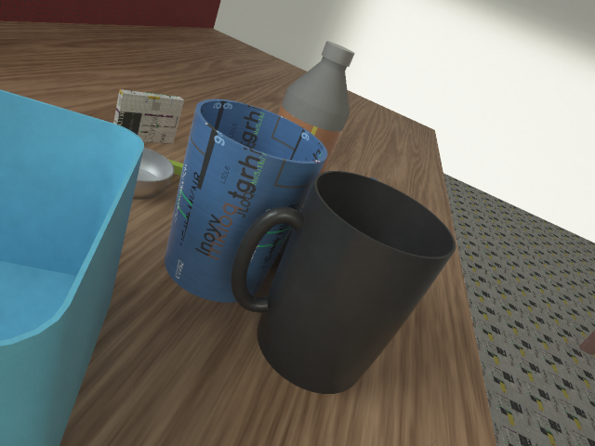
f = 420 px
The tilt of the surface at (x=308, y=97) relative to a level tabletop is 60°.
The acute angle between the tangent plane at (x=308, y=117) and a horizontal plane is 90°.
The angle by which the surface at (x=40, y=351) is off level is 90°.
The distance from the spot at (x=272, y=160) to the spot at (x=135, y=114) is 277 mm.
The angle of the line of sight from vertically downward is 63°.
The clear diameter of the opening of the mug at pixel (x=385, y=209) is 90 mm.
